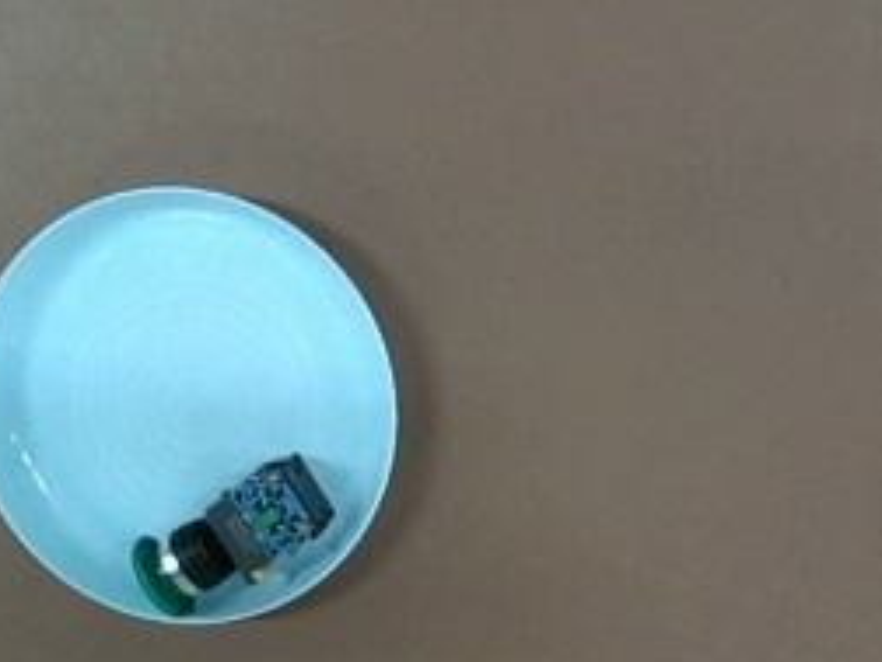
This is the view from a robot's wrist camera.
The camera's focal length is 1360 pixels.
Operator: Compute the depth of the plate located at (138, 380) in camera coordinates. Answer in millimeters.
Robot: ~586 mm
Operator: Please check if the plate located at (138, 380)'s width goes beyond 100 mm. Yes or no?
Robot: yes
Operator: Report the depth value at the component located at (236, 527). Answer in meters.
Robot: ~0.558 m
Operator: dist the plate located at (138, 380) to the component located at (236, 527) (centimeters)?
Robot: ~8.3 cm
